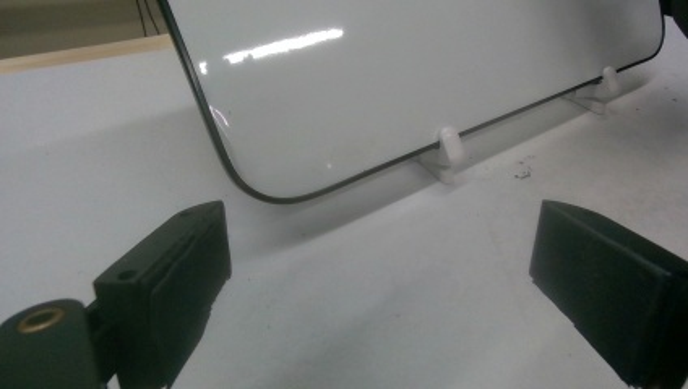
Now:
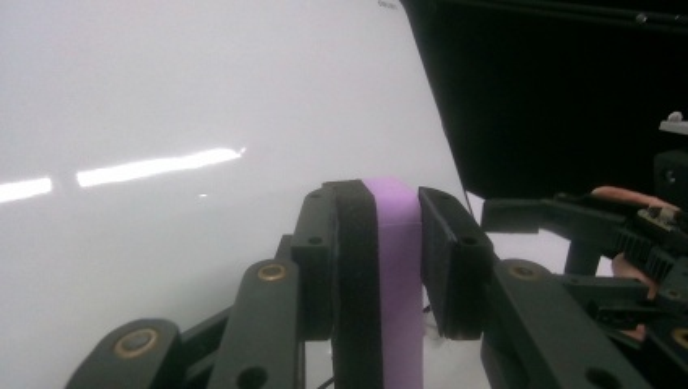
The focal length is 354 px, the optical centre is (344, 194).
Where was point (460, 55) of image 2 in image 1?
out of view
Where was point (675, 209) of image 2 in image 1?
out of view
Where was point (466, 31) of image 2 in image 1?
out of view
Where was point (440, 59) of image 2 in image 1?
out of view
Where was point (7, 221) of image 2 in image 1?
out of view
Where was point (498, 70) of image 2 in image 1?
out of view
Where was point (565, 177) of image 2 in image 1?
out of view
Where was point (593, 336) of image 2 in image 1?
on the gripper
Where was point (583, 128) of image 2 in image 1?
out of view
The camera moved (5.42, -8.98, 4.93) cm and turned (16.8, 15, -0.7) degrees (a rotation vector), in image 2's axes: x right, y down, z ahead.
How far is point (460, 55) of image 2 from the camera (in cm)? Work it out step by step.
Match in image 1: out of view, so can't triangulate
Depth by eye ≈ 130.1 cm
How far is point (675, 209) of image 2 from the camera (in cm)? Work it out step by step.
Match in image 1: out of view, so can't triangulate
Depth by eye ≈ 20.1 cm
